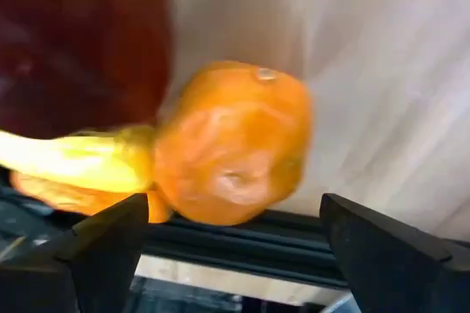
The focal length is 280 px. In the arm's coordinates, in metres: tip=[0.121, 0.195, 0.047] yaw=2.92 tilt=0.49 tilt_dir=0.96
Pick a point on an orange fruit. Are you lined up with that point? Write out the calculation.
Orange fruit: at (232, 143)
Where the gripper would land: (240, 196)
Gap right in the picture: about -0.005 m
Gap up in the picture: about 0.020 m
Picture right, in the arm's axes = (cos(yaw), sin(yaw)) = (cos(2.92), sin(2.92)) = (-0.976, 0.220)
Picture up, in the arm's axes = (-sin(yaw), cos(yaw)) = (-0.220, -0.976)
Move = gap right * picture right + gap up * picture up = -0.005 * (-0.976, 0.220) + 0.020 * (-0.220, -0.976) = (0.000, -0.021) m
Goal = tip + move = (0.121, 0.195) + (0.000, -0.021) = (0.121, 0.174) m
Distance to move = sqrt(0.000^2 + (-0.021)^2) = 0.021 m
Lined up (within 0.02 m)? 0.021 >= 0.02, so no
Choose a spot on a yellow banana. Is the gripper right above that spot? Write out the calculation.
Yellow banana: at (63, 156)
Where the gripper would land: (240, 196)
Gap right in the picture: about -0.095 m
Gap up in the picture: about -0.012 m (as if seen from straight overhead; perspective puts the point's pixel above the landing spot)
Picture right, in the arm's axes = (cos(yaw), sin(yaw)) = (cos(2.92), sin(2.92)) = (-0.976, 0.220)
Picture up, in the arm's axes = (-sin(yaw), cos(yaw)) = (-0.220, -0.976)
Move = gap right * picture right + gap up * picture up = -0.095 * (-0.976, 0.220) + (-0.012) * (-0.220, -0.976) = (0.095, -0.009) m
Goal = tip + move = (0.121, 0.195) + (0.095, -0.009) = (0.216, 0.186) m
Distance to move = sqrt(0.095^2 + (-0.009)^2) = 0.095 m
Lined up (within 0.02 m)? 0.095 >= 0.02, so no
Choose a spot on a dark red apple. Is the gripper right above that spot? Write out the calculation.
Dark red apple: at (63, 52)
Where the gripper would land: (240, 196)
Gap right in the picture: about -0.048 m
Gap up in the picture: about 0.060 m
Picture right, in the arm's axes = (cos(yaw), sin(yaw)) = (cos(2.92), sin(2.92)) = (-0.976, 0.220)
Picture up, in the arm's axes = (-sin(yaw), cos(yaw)) = (-0.220, -0.976)
Move = gap right * picture right + gap up * picture up = -0.048 * (-0.976, 0.220) + 0.060 * (-0.220, -0.976) = (0.034, -0.069) m
Goal = tip + move = (0.121, 0.195) + (0.034, -0.069) = (0.155, 0.126) m
Distance to move = sqrt(0.034^2 + (-0.069)^2) = 0.077 m
Lined up (within 0.02 m)? 0.077 >= 0.02, so no
